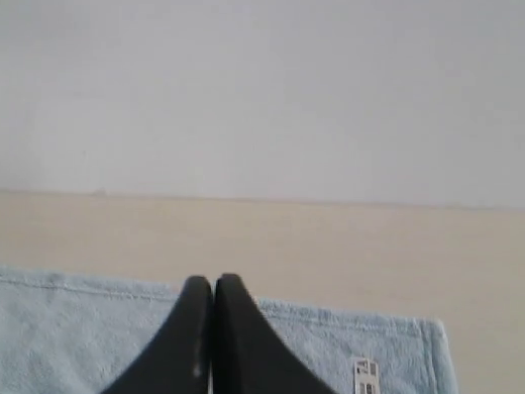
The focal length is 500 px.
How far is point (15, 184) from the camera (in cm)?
72.0
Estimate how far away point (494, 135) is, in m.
0.60
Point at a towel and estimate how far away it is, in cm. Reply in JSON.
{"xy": [4, 350], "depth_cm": 48.5}
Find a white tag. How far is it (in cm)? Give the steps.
Location: (365, 368)
Opposite edges: (354, 388), (378, 387)
Apparent span = √((378 - 354)² + (388 - 387)²) = 24 px
True span ≈ 2.1 cm
Distance from the camera = focal length × true span / apparent span = 500 × 2.1 / 24 = 43.8 cm
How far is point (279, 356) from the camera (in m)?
0.08
